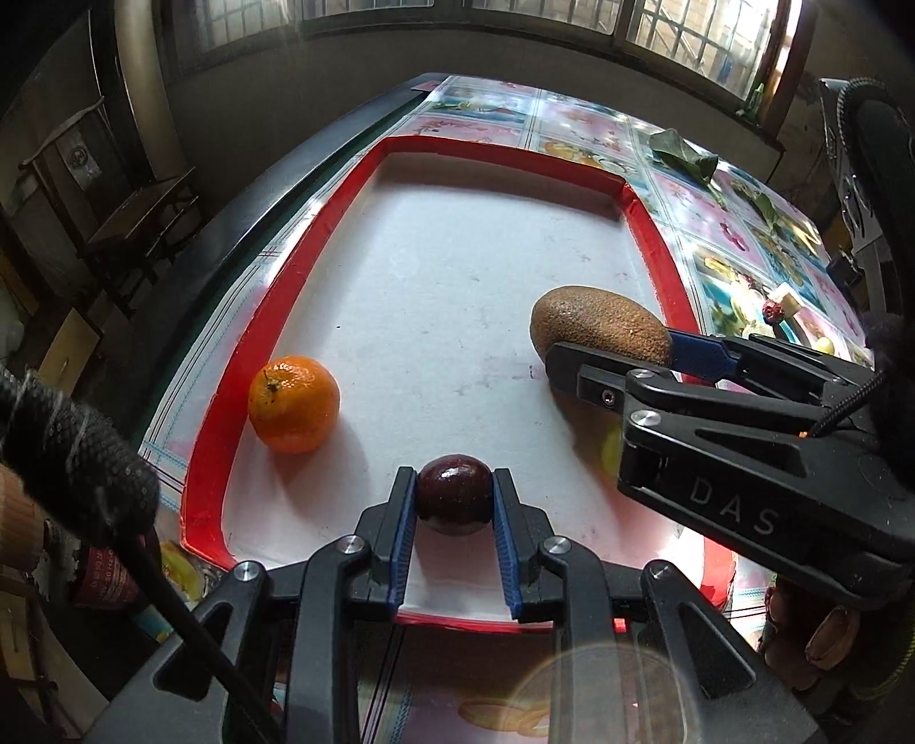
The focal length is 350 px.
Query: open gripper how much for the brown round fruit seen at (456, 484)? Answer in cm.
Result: 2.5 centimeters
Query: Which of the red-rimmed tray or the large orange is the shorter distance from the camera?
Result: the large orange
